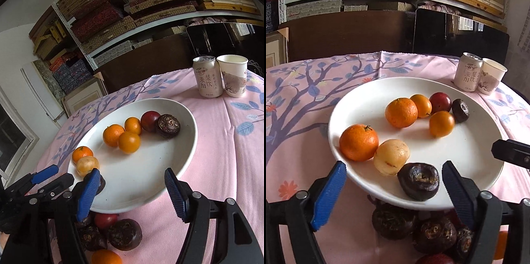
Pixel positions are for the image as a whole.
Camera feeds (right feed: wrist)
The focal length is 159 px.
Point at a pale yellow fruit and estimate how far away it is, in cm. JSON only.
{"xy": [392, 157], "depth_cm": 15.2}
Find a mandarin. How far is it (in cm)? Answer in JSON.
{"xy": [359, 142], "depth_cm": 16.2}
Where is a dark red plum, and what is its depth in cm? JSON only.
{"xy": [440, 102], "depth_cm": 25.2}
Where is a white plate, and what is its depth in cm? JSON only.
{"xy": [470, 149], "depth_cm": 21.6}
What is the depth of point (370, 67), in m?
0.40
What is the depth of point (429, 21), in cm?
87.5
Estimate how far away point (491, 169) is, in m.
0.17
